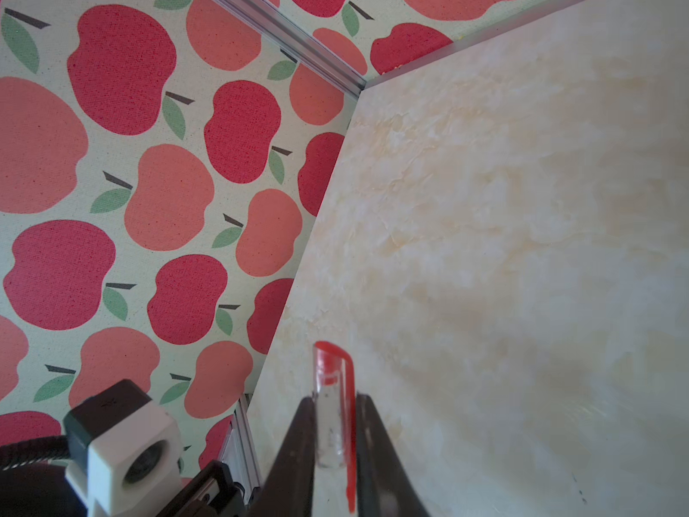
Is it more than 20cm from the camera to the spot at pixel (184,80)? Yep
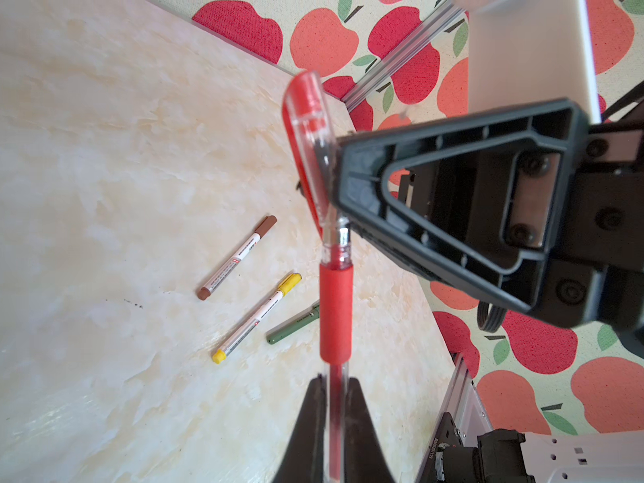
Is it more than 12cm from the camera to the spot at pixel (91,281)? Yep
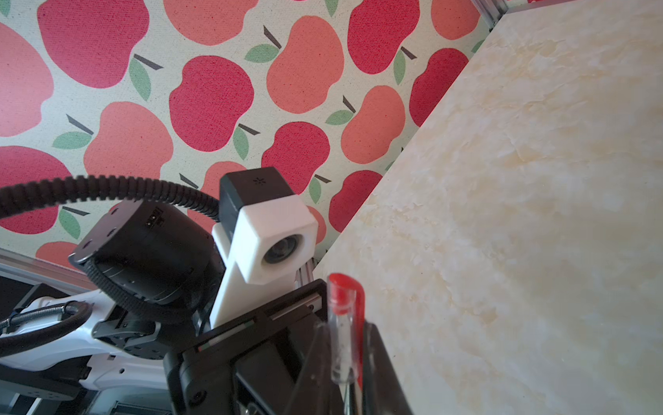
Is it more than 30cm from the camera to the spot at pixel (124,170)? Yep
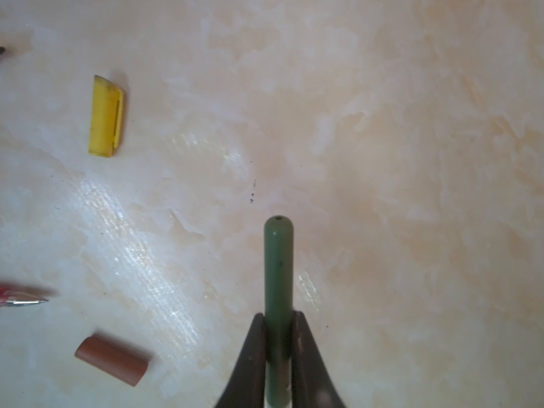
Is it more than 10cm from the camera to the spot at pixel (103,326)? Yep
